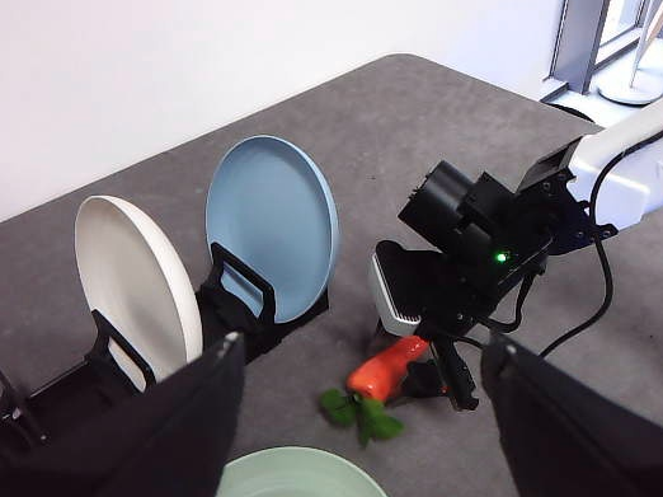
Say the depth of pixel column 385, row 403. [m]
0.576 meters
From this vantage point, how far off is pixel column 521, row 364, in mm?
109 millimeters
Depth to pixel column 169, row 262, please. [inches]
18.8 inches
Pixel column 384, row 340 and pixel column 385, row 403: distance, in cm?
8.0 centimeters
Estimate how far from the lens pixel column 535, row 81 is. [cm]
193.8 centimeters
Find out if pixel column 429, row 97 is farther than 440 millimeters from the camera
yep
